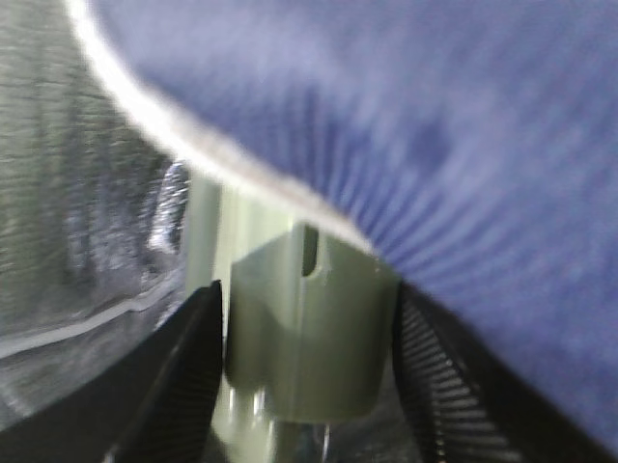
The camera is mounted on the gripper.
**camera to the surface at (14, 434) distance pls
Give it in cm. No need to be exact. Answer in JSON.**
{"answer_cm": 6}

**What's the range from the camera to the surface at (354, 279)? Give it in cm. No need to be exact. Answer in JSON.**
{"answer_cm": 10}

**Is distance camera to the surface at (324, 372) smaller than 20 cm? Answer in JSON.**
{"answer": true}

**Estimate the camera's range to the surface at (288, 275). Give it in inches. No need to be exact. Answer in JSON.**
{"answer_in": 4}

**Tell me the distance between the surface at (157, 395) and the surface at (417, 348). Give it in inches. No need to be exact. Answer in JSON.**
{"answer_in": 2}

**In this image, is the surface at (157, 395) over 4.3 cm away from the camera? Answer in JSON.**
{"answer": true}

